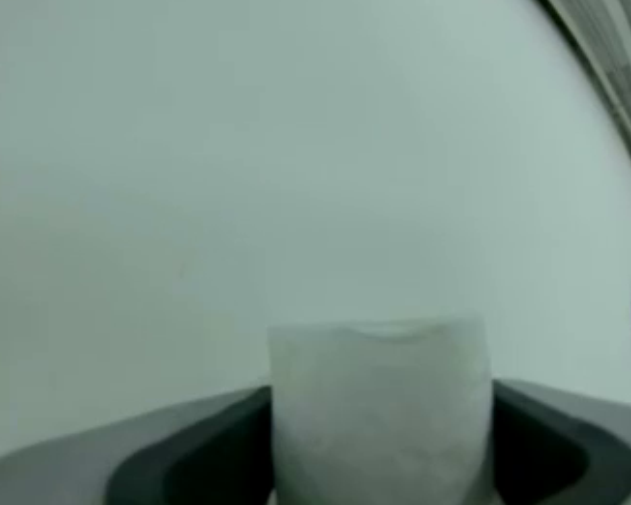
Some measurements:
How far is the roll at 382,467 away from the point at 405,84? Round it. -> around 30 centimetres
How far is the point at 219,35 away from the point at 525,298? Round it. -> around 41 centimetres
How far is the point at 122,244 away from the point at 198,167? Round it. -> around 6 centimetres
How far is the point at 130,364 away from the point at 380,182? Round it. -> around 20 centimetres
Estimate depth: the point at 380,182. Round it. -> around 21 centimetres
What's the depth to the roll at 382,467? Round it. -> around 8 centimetres
